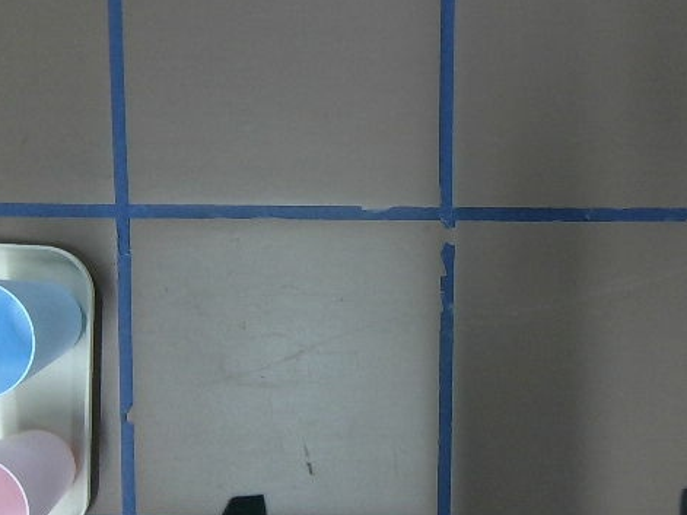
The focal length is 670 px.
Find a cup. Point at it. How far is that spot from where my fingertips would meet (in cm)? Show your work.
Where the fingertips would meet: pixel (469, 506), depth ≈ 16.0 cm
Cup: pixel (9, 327), depth ≈ 49.2 cm
Ahead = object depth − fingertip depth = 49.2 − 16.0 = 33.2 cm
Right of the fingertips ≈ -31.1 cm
Down from the fingertips ≈ -0.9 cm
Distance = √(ahead² + right² + down²) = √(33.2² + (-31.1)² + (-0.9)²) = 45.5 cm
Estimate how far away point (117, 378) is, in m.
0.508
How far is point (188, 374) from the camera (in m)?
0.508
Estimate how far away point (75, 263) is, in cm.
49.6
